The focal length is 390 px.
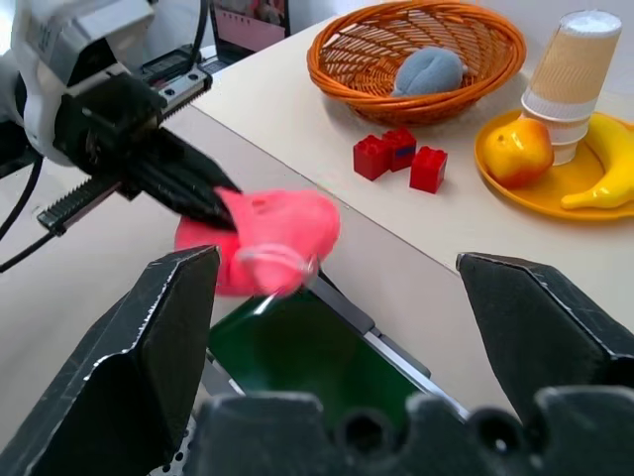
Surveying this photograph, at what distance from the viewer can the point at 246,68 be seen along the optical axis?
27.18 inches

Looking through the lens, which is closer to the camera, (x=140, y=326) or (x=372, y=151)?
(x=140, y=326)

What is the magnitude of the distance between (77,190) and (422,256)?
0.295 meters

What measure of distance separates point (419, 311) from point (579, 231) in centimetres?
18.3

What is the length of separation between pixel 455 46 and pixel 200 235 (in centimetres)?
53.6

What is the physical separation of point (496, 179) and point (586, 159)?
0.390 feet

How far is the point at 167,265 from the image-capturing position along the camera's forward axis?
0.247 feet

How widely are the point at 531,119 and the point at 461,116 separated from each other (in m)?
0.138

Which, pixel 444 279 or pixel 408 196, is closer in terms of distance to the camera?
pixel 444 279

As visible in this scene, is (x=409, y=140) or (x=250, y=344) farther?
(x=409, y=140)

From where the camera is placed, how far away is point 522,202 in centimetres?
38.6

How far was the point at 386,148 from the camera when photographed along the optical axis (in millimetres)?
440

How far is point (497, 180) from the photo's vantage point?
407mm

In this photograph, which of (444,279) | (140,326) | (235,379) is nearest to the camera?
(140,326)

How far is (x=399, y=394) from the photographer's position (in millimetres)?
233

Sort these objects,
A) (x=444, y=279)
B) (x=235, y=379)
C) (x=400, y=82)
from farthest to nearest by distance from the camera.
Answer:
1. (x=400, y=82)
2. (x=444, y=279)
3. (x=235, y=379)

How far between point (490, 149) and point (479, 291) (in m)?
0.352

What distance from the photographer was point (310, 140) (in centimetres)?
52.4

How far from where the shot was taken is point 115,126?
191 millimetres

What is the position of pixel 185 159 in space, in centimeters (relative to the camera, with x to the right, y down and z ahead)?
(-7.3, -4.2, 22.1)

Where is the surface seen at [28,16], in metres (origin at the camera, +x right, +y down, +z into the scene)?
(-0.118, -0.089, 0.159)

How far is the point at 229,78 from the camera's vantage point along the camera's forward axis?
0.673 m

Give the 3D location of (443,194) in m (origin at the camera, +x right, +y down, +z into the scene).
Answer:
(0.143, -0.043, 0.432)
